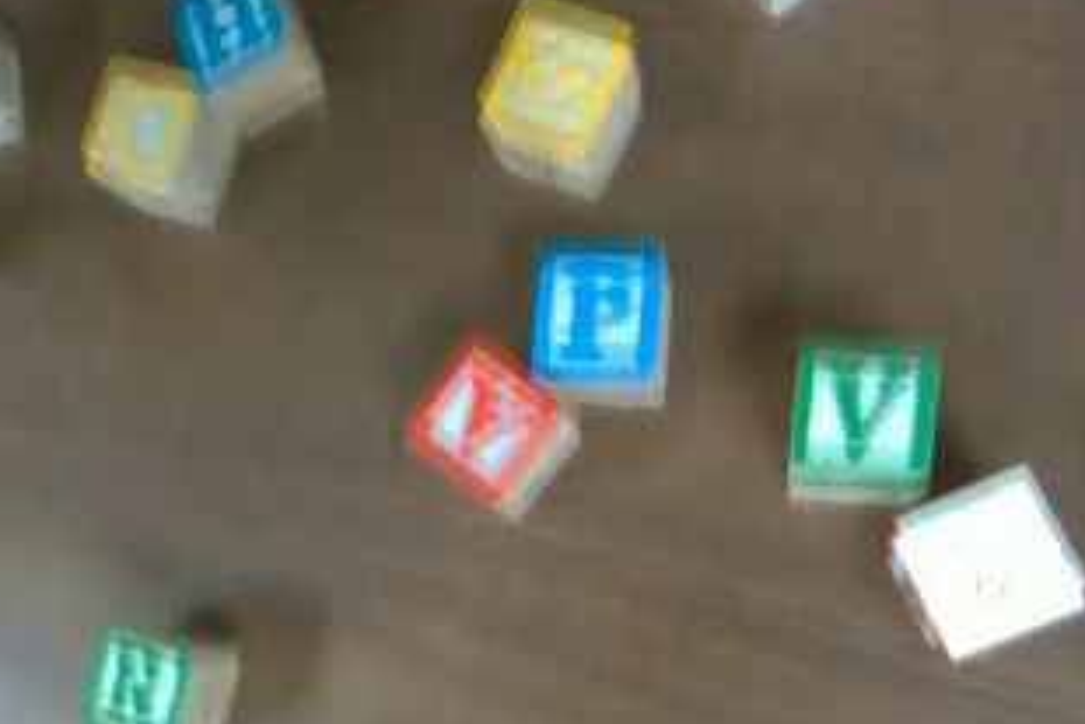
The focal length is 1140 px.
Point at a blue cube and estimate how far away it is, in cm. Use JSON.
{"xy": [603, 281], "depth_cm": 28.2}
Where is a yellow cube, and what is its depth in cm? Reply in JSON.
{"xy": [159, 138], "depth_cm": 32.7}
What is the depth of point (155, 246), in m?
0.359
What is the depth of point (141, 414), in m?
0.355
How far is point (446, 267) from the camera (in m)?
0.328
